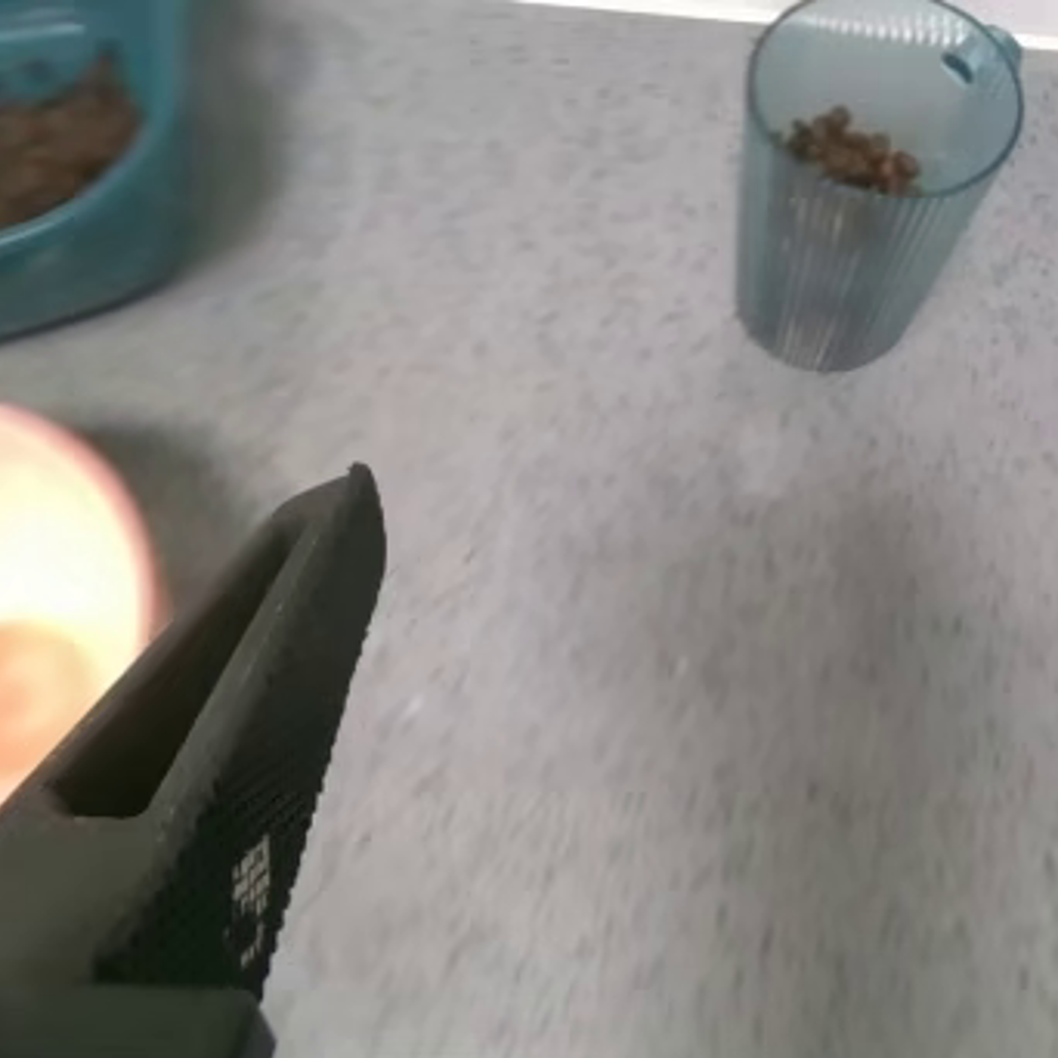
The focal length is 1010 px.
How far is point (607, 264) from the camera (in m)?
0.407
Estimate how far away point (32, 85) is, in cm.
42.6
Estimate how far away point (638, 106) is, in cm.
43.7
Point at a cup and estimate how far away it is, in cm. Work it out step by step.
Location: (870, 218)
Edge pixels: (741, 178), (985, 193)
Span in pixels = √((985 − 741)² + (193 − 178)²) = 244 px
Actual span ≈ 7.6 cm
Distance from the camera = focal length × actual span / span in pixels = 1010 × 7.6 / 244 = 31.5 cm
